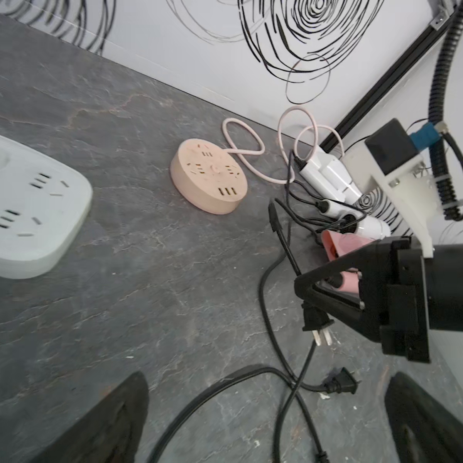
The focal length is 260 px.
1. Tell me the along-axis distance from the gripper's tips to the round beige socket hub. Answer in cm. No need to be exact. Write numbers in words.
Twenty-eight centimetres
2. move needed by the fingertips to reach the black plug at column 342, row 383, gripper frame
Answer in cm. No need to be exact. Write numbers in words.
Nine centimetres to the right, twenty-one centimetres down, fifteen centimetres forward
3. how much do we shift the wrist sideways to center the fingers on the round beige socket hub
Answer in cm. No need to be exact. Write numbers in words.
Eight centimetres to the left
